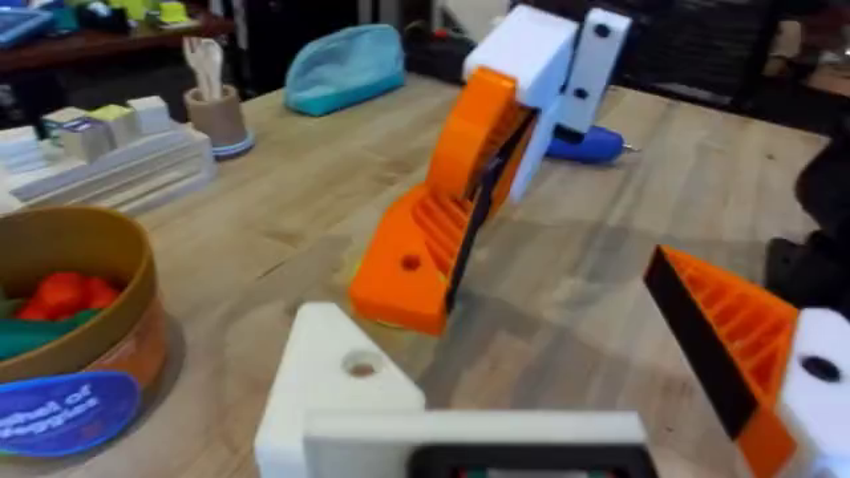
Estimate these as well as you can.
Q1. Depth estimate for the light blue pouch near (x=343, y=67), please. Tell me briefly.
A1. Maybe 71.3 cm.

Q2. How wide do my fingers need to spread to hold the light blue pouch near (x=343, y=67)? Tell me briefly.
A2. Roughly 9.9 cm.

